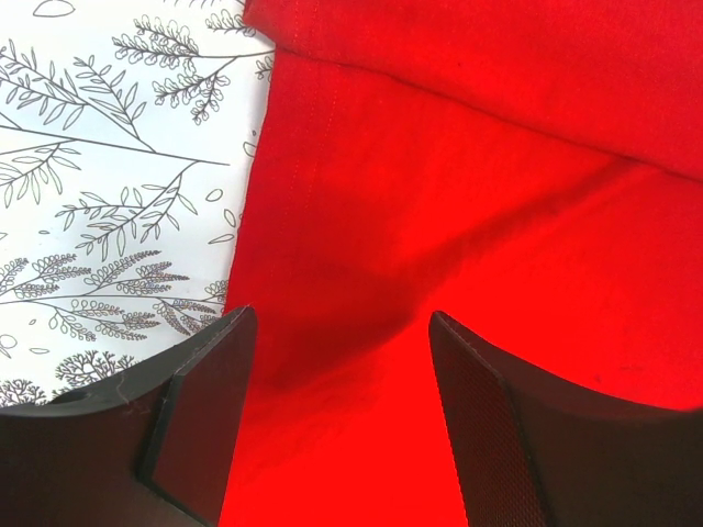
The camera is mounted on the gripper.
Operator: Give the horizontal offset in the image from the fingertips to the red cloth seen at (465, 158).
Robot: Right: 4.7 cm.
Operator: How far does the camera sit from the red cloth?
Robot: 16.2 cm.
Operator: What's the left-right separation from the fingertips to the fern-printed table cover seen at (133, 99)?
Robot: Left: 6.6 cm.
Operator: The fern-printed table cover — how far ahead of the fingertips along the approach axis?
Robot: 4.7 cm.
